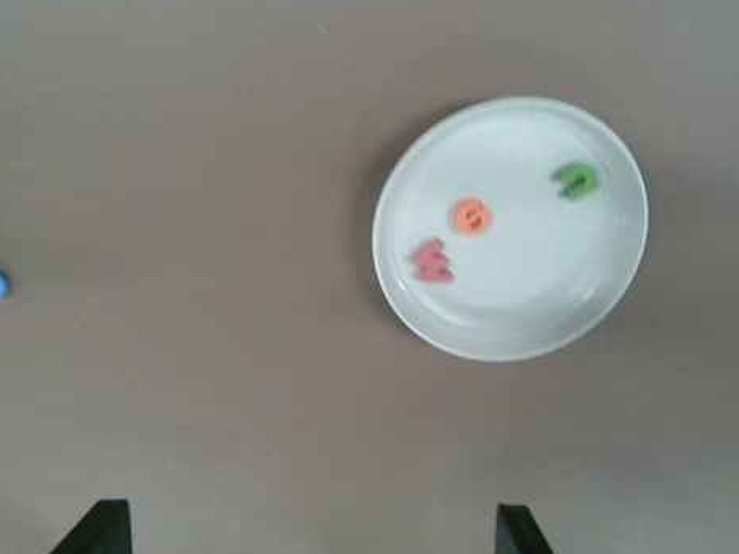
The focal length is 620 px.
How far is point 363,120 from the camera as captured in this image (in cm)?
44.0

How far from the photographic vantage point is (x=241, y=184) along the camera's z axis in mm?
455

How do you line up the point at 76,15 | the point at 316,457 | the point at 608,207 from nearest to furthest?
the point at 76,15
the point at 608,207
the point at 316,457

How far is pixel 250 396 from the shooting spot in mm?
527

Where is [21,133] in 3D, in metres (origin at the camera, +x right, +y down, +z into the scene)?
(-0.248, -0.102, 0.437)

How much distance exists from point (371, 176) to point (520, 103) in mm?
115

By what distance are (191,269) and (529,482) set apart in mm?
356

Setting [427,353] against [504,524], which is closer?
[504,524]

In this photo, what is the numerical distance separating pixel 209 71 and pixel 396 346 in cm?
25.3

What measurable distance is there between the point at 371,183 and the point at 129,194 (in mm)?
179

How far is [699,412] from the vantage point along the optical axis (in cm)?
53.9

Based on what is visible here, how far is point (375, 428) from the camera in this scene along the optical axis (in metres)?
0.542

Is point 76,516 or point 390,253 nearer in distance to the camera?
point 390,253

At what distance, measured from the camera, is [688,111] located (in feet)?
1.447

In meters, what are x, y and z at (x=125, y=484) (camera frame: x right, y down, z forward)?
(-0.225, 0.192, 0.562)

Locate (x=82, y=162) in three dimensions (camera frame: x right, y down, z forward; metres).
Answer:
(-0.208, -0.083, 0.446)

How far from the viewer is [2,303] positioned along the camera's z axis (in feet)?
1.604

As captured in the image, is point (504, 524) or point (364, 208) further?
point (364, 208)

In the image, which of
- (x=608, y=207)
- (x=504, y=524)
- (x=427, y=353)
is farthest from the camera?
(x=427, y=353)

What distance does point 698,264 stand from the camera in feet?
1.596

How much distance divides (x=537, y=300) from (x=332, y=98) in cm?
22.1

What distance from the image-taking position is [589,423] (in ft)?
1.777

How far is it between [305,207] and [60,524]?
39.9cm
